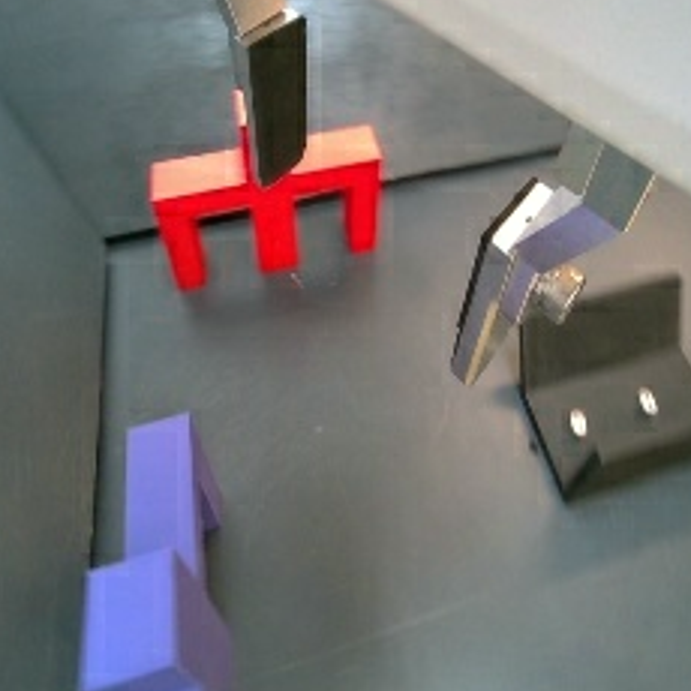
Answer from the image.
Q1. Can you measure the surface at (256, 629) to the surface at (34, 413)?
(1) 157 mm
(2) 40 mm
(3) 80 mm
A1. (1)

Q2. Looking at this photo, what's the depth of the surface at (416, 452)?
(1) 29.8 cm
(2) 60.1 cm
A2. (1)

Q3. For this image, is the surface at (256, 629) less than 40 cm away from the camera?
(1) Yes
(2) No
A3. (1)

